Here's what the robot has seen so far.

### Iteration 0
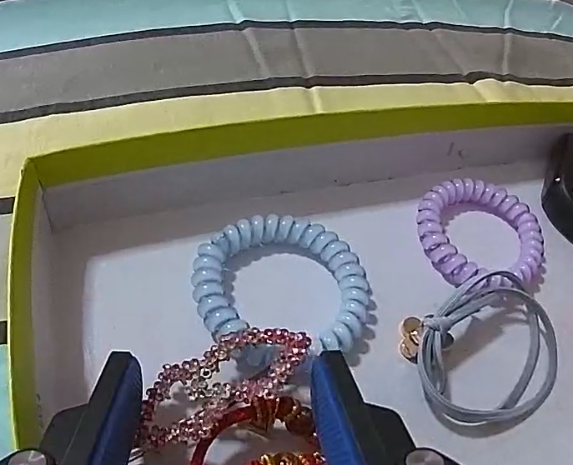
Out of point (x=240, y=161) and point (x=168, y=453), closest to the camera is point (x=168, y=453).
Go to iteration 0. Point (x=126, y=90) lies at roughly 21 centimeters from the camera.

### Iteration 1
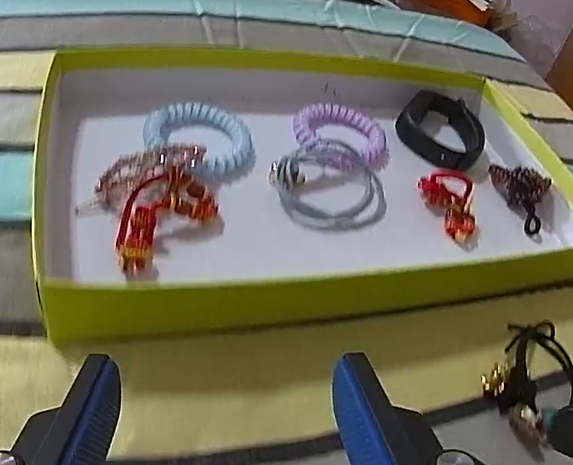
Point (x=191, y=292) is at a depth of 16 centimeters.

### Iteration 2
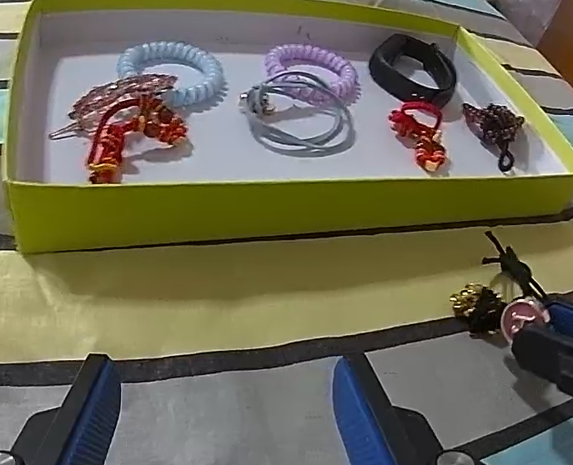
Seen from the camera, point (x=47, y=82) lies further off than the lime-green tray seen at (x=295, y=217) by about 3 centimeters.
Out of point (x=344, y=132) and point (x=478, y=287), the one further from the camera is point (x=344, y=132).

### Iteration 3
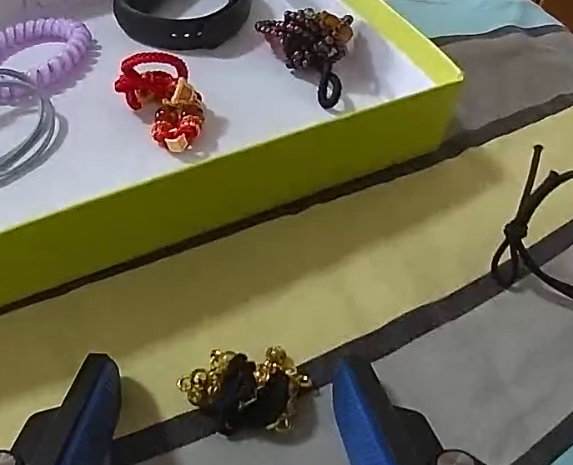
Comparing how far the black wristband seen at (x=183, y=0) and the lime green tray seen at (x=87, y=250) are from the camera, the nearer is the lime green tray.
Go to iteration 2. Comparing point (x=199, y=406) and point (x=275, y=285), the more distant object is point (x=275, y=285).
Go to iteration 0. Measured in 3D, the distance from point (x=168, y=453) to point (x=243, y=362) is 3 centimeters.

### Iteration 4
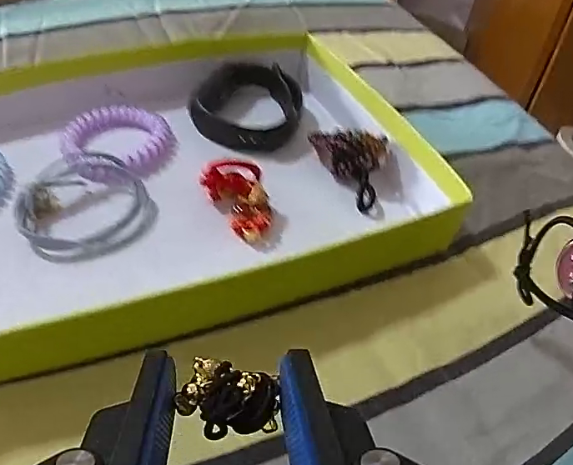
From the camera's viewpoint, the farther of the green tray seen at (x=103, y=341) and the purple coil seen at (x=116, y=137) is the purple coil.
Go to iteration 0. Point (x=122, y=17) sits 24 centimeters from the camera.
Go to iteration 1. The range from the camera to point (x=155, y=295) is 15 centimeters.
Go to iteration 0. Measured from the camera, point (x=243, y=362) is 13 centimeters away.
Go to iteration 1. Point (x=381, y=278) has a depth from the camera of 18 centimeters.
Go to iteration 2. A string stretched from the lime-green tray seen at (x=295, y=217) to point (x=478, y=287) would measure 8 centimeters.
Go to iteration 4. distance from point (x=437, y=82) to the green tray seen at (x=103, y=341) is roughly 29 centimeters
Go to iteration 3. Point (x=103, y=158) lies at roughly 16 centimeters from the camera.
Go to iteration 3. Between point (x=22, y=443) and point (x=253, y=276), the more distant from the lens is point (x=253, y=276).
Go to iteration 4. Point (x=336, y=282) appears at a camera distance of 20 centimeters.
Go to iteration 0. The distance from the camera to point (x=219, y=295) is 15 centimeters.
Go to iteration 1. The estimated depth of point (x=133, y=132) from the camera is 25 centimeters.
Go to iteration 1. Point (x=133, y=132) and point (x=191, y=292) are 12 centimeters apart.
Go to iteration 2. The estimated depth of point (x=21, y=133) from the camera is 18 centimeters.
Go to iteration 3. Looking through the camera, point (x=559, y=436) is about 12 centimeters away.
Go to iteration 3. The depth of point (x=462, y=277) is 15 centimeters.
